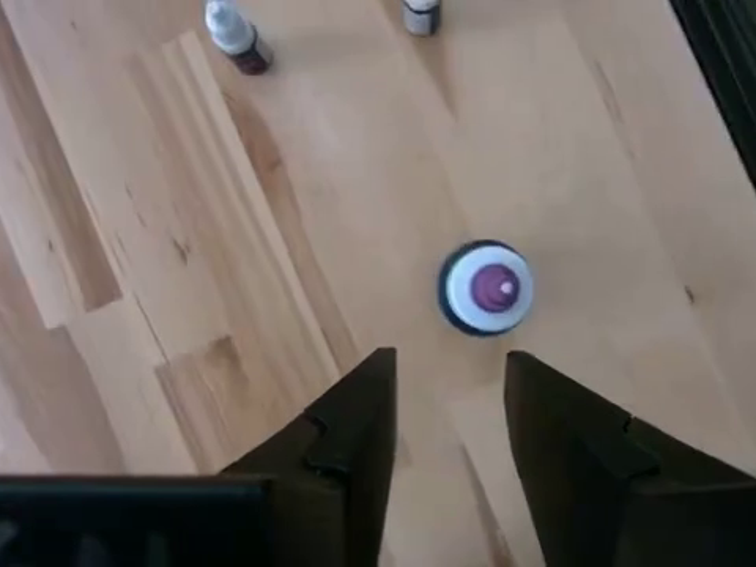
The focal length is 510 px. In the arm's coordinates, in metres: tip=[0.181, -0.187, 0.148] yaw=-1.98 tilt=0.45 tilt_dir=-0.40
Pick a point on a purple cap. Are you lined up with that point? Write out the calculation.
Purple cap: at (495, 284)
Going straight down, the gripper lands at: (437, 355)
Error right in the picture ≈ 0.014 m
Error up in the picture ≈ 0.025 m
Picture right, in the arm's axes = (cos(yaw), sin(yaw)) = (cos(-1.98), sin(-1.98)) = (-0.398, -0.917)
Picture up, in the arm's axes = (-sin(yaw), cos(yaw)) = (0.917, -0.398)
Move = error right × picture right + error up × picture up = 0.014 × (-0.398, -0.917) + 0.025 × (0.917, -0.398) = (0.017, -0.023) m
New position = tip + move = (0.181, -0.187) + (0.017, -0.023) = (0.198, -0.210) m
Distance to move = √(0.017² + (-0.023)²) = 0.029 m
Lined up (within 0.02 m)? 0.029 ≥ 0.02, so no
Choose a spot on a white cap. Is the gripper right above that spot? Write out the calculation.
White cap: at (232, 33)
Going straight down, the gripper lands at: (437, 355)
Error right in the picture ≈ -0.089 m
Error up in the picture ≈ 0.141 m
Picture right, in the arm's axes = (cos(yaw), sin(yaw)) = (cos(-1.98), sin(-1.98)) = (-0.398, -0.917)
Picture up, in the arm's axes = (-sin(yaw), cos(yaw)) = (0.917, -0.398)
Move = error right × picture right + error up × picture up = -0.089 × (-0.398, -0.917) + 0.141 × (0.917, -0.398) = (0.165, 0.025) m
New position = tip + move = (0.181, -0.187) + (0.165, 0.025) = (0.346, -0.162) m
Distance to move = √(0.165² + 0.025²) = 0.167 m
Lined up (within 0.02 m)? 0.167 ≥ 0.02, so no
